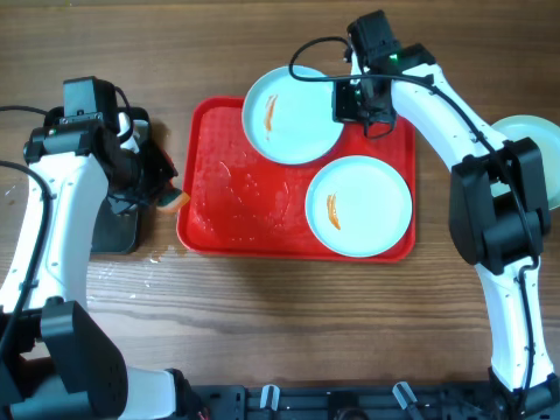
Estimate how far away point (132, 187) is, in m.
0.686
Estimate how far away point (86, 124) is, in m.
0.558
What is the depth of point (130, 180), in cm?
67.0
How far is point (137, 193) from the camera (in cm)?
71.0
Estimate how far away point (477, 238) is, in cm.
56.2
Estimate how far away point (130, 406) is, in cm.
54.9
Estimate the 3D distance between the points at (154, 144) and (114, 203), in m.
0.098
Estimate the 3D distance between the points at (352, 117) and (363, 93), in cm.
5.1
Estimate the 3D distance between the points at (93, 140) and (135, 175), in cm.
13.4
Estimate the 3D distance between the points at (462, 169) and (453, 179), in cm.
1.9
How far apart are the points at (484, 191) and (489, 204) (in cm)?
1.6
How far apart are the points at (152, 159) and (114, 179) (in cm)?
9.4
